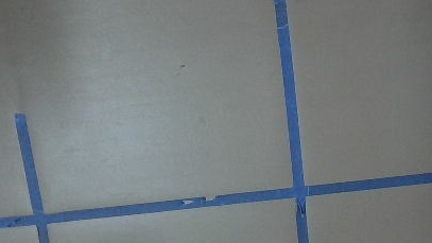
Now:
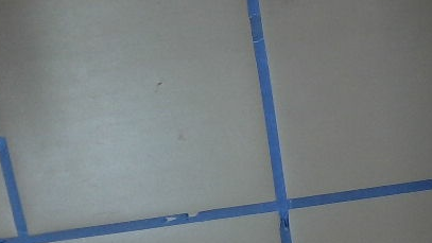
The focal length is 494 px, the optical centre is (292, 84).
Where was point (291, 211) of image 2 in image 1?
[308, 198]
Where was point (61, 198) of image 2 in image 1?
[78, 178]
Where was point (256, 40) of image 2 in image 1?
[280, 27]
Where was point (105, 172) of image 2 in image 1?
[124, 153]
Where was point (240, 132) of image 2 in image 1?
[260, 117]
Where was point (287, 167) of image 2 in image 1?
[305, 154]
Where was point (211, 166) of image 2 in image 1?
[230, 150]
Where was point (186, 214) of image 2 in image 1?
[203, 198]
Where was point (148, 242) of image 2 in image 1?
[164, 225]
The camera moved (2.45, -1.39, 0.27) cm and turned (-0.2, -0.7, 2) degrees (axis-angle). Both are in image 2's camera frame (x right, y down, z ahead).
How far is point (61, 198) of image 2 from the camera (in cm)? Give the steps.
In image 1: (78, 178)
Lens distortion: small
Without the rotation = (78, 178) rotated by (0.2, 0.7, -2) degrees = (89, 183)
Shift in x = 89 - 61 = 28 px
Pixels from centre = 89 - 292 = -203 px
Depth = (focal length * move right - pixels from centre * move ahead) / shift = (494 * 2.45 - (-203) * 0.27) / 28 = (1210.3 - (-54.81)) / 28 = 1265.11 / 28 = 45.2 cm
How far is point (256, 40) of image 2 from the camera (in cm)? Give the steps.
In image 1: (280, 27)
Lens distortion: small
Without the rotation = (280, 27) rotated by (0.2, 0.7, -2) degrees = (284, 26)
Shift in x = 284 - 256 = 28 px
Pixels from centre = 284 - 292 = -8 px
Depth = (focal length * move right - pixels from centre * move ahead) / shift = (494 * 2.45 - (-8) * 0.27) / 28 = (1210.3 - (-2.16)) / 28 = 1212.46 / 28 = 43.3 cm
